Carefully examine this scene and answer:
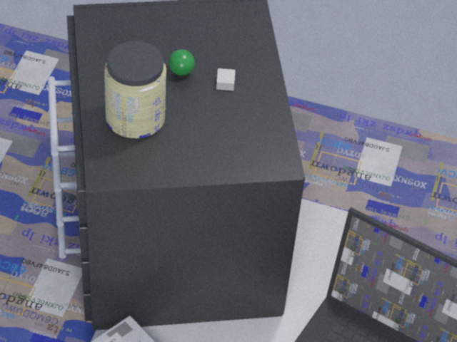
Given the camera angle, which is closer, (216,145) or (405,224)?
(216,145)

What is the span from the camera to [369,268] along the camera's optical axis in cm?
204.1

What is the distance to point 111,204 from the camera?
6.031 feet

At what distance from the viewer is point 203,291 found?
2034 millimetres

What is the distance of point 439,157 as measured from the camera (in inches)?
93.34

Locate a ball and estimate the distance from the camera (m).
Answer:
(181,62), 1.945 m

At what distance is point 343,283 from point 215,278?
22.6 cm

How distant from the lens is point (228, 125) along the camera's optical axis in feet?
6.27

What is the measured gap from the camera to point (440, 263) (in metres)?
1.95

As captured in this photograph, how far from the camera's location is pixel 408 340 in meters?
2.09

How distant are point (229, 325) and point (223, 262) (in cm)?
16.5

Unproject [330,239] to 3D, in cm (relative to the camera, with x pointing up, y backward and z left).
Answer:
(-12.1, -222.9, -17.8)

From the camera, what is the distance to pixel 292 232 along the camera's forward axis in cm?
194.4

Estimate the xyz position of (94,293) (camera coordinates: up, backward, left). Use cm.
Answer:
(-19.3, -200.0, 21.1)

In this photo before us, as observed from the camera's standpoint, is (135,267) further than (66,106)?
No

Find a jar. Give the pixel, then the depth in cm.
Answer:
[135,89], 180.2 cm

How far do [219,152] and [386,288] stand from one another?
1.260 ft

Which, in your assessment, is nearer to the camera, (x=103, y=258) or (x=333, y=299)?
(x=103, y=258)

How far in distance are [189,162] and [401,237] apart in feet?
1.18
